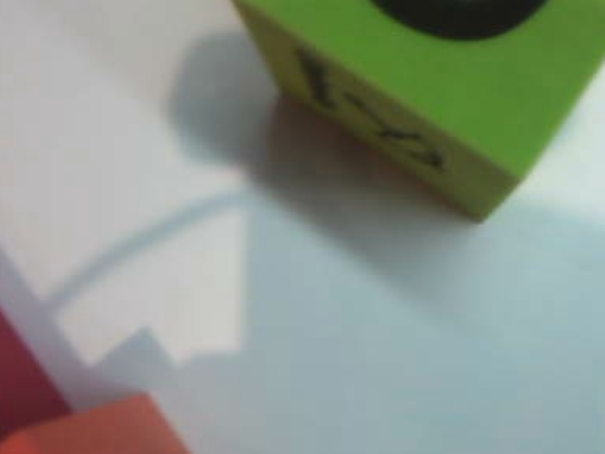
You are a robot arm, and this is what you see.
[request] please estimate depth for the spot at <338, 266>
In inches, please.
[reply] 5.9
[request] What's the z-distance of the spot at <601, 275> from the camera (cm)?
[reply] 14.3
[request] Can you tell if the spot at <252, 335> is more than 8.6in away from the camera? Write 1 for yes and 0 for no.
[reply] 0
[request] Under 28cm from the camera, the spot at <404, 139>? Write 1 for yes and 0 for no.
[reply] 1
